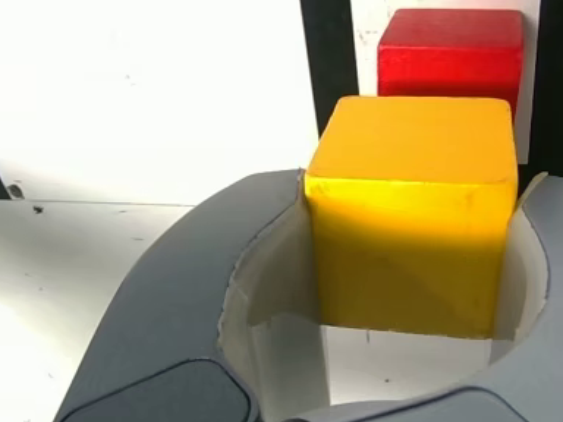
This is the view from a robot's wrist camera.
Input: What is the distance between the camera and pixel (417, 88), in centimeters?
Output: 16.3
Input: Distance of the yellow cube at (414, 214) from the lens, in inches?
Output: 4.1
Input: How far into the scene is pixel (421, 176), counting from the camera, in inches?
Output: 4.0
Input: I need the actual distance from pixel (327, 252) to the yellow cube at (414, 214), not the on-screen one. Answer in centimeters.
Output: 1.9
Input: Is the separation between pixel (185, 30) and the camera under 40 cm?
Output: yes
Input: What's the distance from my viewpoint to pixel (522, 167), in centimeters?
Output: 20.9
